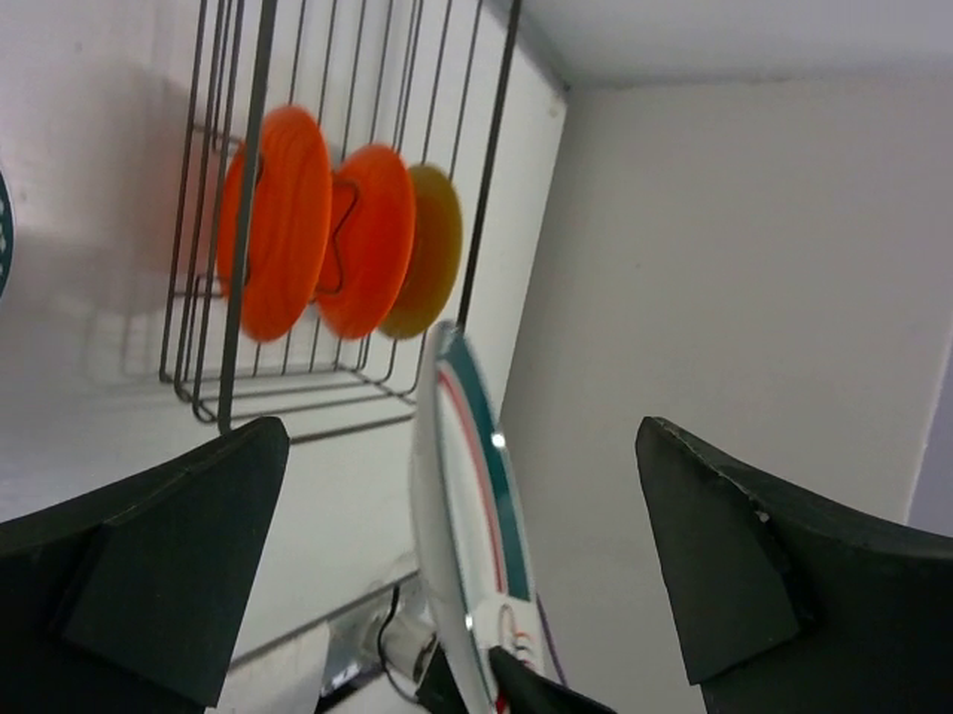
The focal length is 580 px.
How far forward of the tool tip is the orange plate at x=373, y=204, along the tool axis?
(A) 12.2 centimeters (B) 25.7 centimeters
(B)
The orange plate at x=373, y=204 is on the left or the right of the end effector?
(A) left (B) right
(A)
